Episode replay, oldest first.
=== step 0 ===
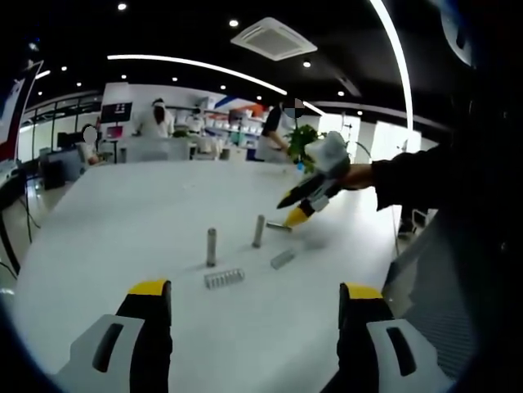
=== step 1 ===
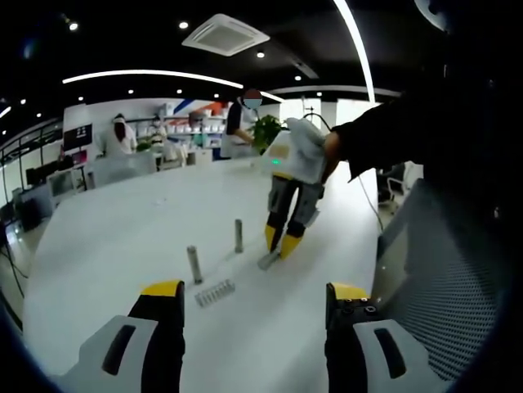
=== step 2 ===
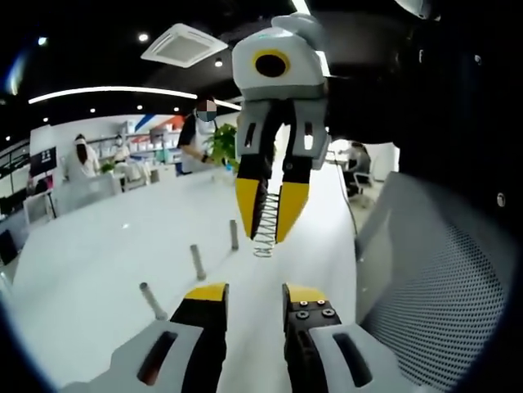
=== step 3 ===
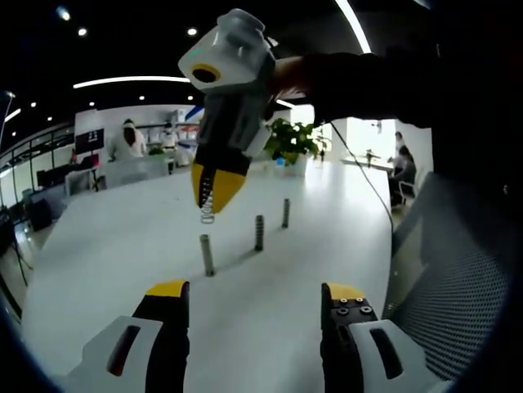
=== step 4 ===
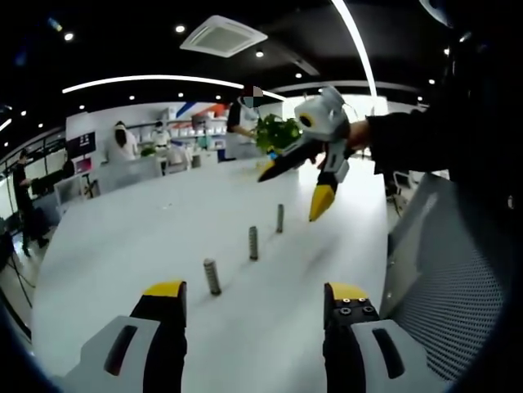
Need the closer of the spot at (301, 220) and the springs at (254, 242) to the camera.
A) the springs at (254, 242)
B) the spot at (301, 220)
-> A
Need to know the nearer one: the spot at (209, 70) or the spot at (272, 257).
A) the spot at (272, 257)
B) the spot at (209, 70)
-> A
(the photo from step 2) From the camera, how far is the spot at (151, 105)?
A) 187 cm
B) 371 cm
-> B
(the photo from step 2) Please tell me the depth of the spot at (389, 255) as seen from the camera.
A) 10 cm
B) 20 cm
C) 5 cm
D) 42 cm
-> B
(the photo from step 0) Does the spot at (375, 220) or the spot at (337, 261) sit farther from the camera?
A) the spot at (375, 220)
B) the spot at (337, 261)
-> A
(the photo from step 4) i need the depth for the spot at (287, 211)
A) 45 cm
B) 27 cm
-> A
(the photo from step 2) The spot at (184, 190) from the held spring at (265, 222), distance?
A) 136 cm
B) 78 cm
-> B
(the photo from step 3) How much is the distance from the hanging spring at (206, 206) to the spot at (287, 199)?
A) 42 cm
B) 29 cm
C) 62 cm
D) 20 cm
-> D
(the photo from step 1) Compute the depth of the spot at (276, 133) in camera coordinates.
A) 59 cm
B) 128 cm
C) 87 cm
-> C
